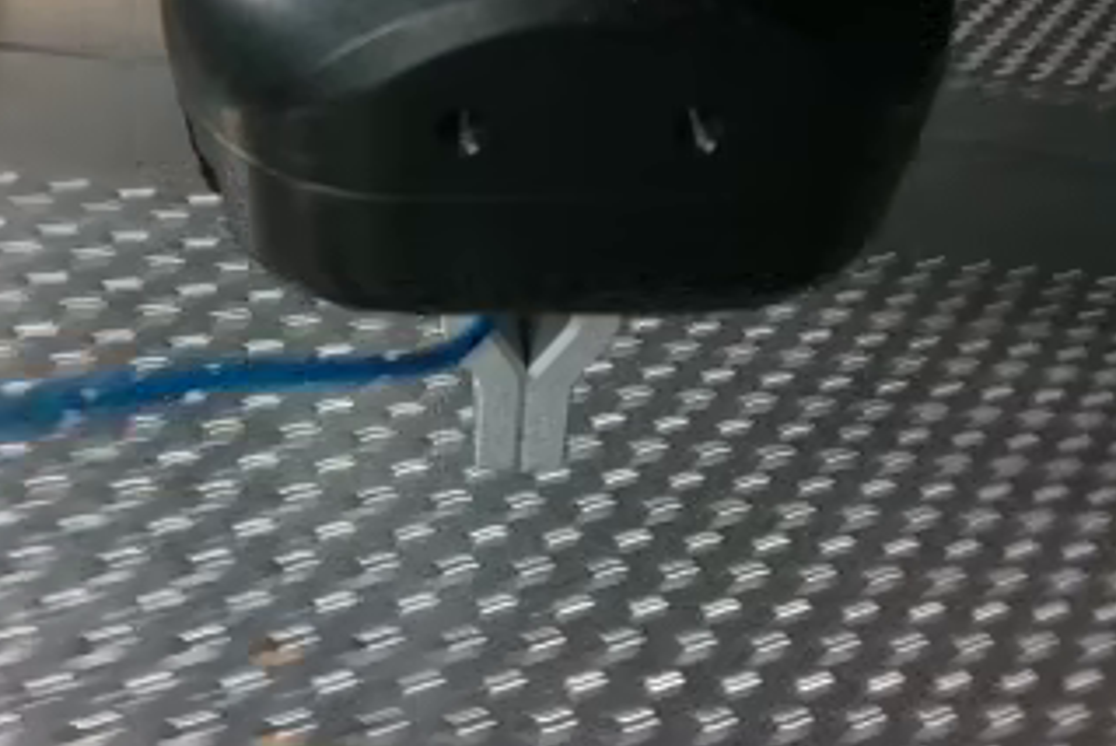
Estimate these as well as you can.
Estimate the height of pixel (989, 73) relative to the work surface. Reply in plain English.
Its height is 0.0 inches.
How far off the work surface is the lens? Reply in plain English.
The camera is at 9.0 inches.
